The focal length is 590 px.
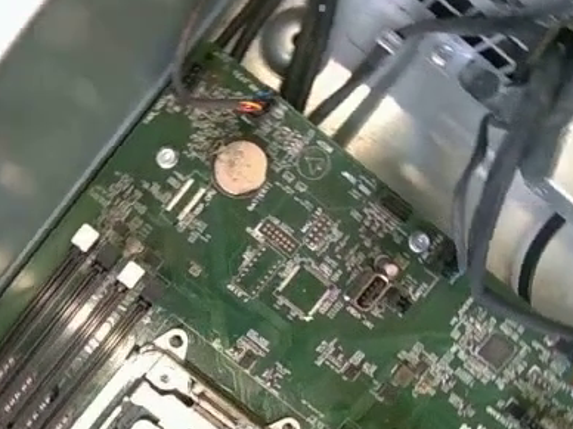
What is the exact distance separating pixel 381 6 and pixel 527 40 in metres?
0.062

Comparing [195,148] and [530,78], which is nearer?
[530,78]

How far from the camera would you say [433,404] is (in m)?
0.234

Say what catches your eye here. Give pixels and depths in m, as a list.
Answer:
- motherboard (341, 319): 0.228 m

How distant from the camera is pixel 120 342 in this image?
21.6 cm

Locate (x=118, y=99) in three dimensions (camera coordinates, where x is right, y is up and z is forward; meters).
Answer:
(-0.053, 0.036, 0.180)

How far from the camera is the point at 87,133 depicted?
0.575 ft

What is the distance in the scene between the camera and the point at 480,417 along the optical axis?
236mm

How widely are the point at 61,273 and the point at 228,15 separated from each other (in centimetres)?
11.6

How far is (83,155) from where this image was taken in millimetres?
188

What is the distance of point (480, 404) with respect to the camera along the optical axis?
0.775ft

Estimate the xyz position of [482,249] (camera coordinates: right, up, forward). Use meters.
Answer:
(0.060, -0.011, 0.189)

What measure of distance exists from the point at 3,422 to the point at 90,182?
0.323ft

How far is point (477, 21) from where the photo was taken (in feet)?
0.703

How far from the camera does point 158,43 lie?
6.97 inches

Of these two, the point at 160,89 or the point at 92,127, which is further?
the point at 160,89

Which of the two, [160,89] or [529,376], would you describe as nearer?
[160,89]

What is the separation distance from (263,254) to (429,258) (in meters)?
0.064
